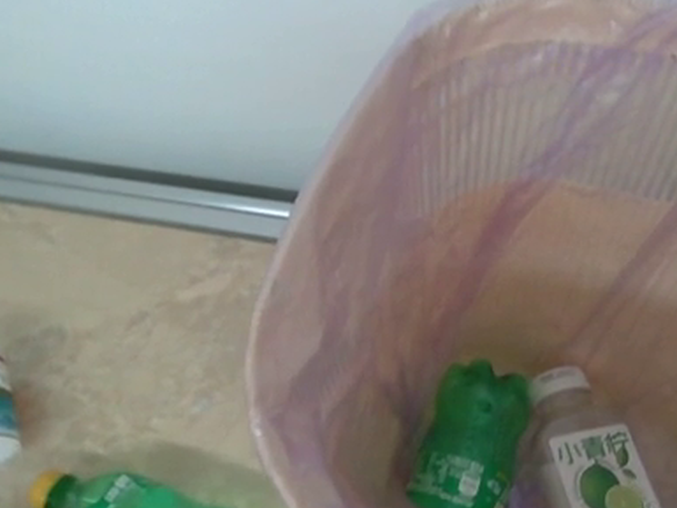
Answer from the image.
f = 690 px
Need depth of the liner located at column 633, row 95 from the camera. Reply in plain English.
The liner located at column 633, row 95 appears at a camera distance of 0.297 m.
whats closer to the camera the surface at column 625, row 148 or the surface at column 503, row 238
Reply in plain English.
When the surface at column 625, row 148 and the surface at column 503, row 238 are compared by distance to the camera, the closer is the surface at column 625, row 148.
How far is the surface at column 80, row 503 located from the liner located at column 633, row 95? Reply in plain English.
The surface at column 80, row 503 and the liner located at column 633, row 95 sit about 0.393 m from each other.
